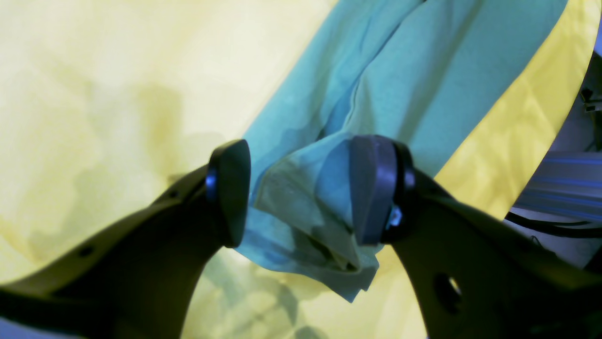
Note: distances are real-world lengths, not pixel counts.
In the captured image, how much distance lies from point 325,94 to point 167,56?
10.3cm

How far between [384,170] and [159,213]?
0.217ft

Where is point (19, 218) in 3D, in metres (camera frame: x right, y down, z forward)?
(-0.165, 0.027, 0.143)

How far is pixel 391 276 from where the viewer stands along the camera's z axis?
206 mm

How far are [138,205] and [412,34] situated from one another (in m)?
0.23

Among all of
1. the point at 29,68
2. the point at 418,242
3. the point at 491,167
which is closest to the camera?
the point at 418,242

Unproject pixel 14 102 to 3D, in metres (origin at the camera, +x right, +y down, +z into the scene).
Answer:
(-0.161, -0.039, 0.138)

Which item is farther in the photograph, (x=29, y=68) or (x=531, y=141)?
(x=531, y=141)

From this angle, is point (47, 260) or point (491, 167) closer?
point (47, 260)

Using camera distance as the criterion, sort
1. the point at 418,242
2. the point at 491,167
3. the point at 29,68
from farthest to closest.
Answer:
the point at 491,167 → the point at 29,68 → the point at 418,242

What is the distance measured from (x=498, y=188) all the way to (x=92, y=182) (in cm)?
31.3

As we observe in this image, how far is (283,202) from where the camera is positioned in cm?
15.6

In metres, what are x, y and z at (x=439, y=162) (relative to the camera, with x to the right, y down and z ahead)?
(0.112, -0.008, 0.214)

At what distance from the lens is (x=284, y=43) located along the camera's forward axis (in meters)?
0.17

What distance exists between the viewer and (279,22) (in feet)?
0.56

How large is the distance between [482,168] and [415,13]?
0.467ft

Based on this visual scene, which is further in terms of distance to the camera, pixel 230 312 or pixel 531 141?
pixel 531 141

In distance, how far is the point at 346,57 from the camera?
0.18 meters

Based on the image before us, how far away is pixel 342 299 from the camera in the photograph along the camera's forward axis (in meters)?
0.20

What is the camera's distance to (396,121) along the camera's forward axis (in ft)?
0.64

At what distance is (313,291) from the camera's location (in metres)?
0.19

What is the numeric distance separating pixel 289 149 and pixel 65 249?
0.15 metres

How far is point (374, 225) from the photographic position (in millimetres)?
87
